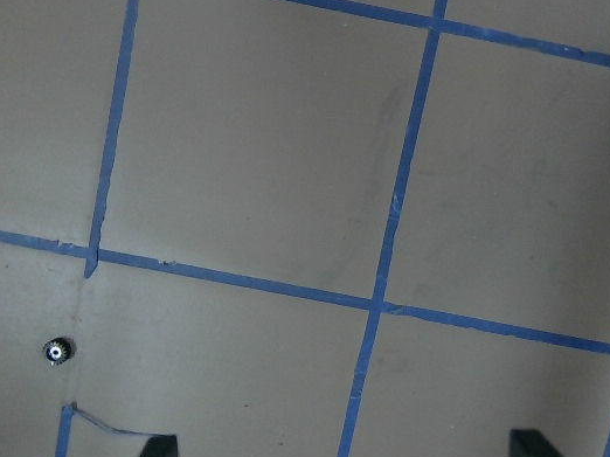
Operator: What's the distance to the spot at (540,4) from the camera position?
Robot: Approximately 45.3cm
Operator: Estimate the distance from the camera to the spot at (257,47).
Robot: Approximately 45.0cm
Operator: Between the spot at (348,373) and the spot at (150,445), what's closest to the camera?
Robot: The spot at (150,445)
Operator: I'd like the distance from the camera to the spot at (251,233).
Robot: Approximately 46.2cm
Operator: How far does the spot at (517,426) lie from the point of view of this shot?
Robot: Approximately 48.3cm
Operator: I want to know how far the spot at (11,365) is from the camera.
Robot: Approximately 46.5cm
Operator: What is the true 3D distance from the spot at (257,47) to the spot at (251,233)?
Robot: Approximately 15.2cm
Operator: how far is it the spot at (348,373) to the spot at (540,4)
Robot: Approximately 34.8cm
